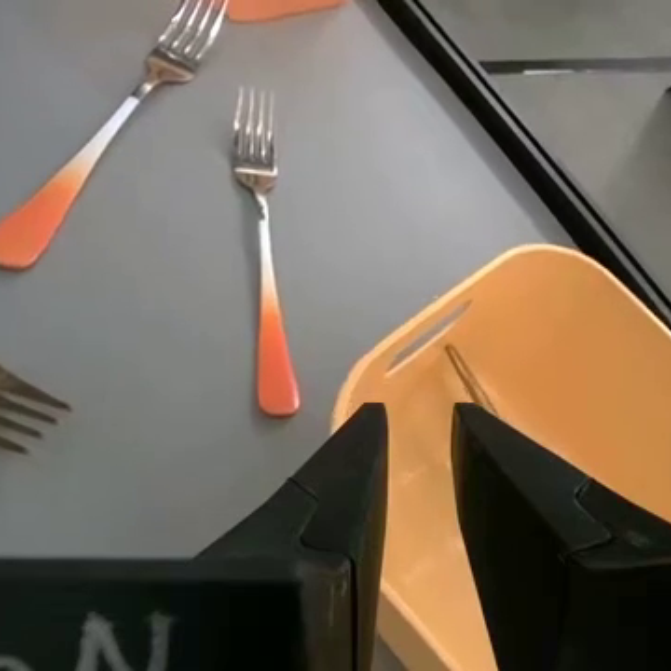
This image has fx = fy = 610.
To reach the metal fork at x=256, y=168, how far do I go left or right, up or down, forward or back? 7.0 cm left, then 2.4 cm up, then 21.5 cm forward
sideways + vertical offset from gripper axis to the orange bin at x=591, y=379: 7.9 cm right, then 5.1 cm down
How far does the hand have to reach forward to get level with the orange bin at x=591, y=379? about 13.0 cm
